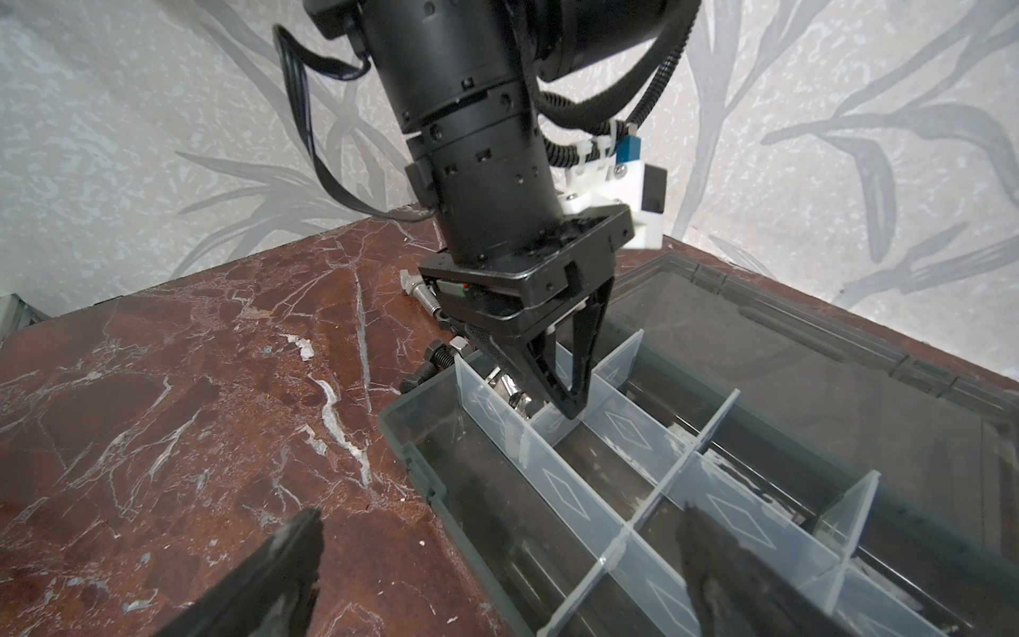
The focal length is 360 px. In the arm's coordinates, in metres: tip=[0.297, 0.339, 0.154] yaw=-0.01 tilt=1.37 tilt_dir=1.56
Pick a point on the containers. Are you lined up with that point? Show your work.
Containers: pixel (634, 427)
Going straight down, the gripper lands: below the image
Error right in the image: about 0.093 m
Error up in the image: about 0.102 m
Image right, in the arm's axes = (cos(yaw), sin(yaw)) = (cos(-0.01), sin(-0.01)) = (1.000, -0.010)
Image up, in the arm's axes = (-sin(yaw), cos(yaw)) = (0.010, 1.000)
Move = error right * image right + error up * image up = 0.093 * (1.000, -0.010) + 0.102 * (0.010, 1.000) = (0.094, 0.101) m
New position = tip + move = (0.297, 0.339) + (0.094, 0.101) = (0.391, 0.440) m
Length of the move = sqrt(0.094^2 + 0.101^2) = 0.138 m
Lined up (within 0.02 m)? 0.138 >= 0.02, so no
